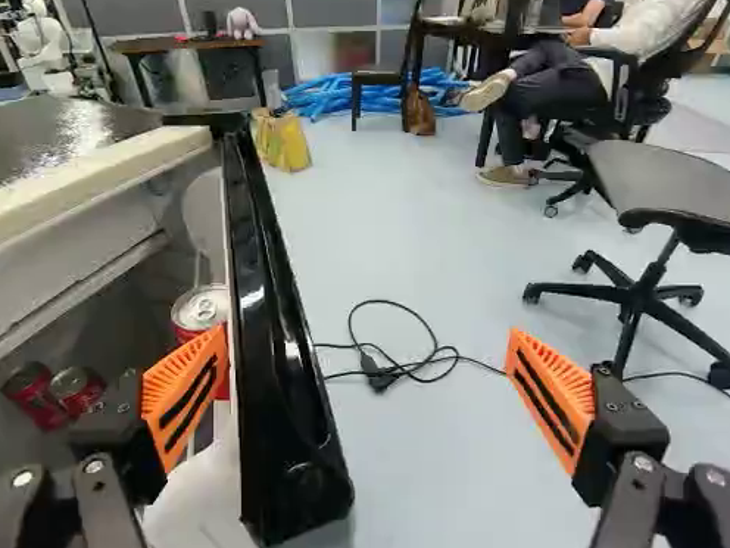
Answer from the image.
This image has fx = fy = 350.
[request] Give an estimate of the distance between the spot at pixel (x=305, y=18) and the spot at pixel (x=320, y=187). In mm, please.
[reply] My estimate is 2063 millimetres.
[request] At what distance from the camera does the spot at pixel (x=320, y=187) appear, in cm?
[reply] The depth is 212.7 centimetres.
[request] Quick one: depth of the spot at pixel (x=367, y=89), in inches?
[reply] It's roughly 128.7 inches from the lens.
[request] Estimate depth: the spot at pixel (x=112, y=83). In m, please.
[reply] The camera is 2.618 metres from the spot at pixel (x=112, y=83).
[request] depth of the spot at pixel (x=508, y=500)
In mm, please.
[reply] Maybe 833 millimetres.
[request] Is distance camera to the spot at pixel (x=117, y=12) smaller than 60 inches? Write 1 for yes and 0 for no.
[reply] 0
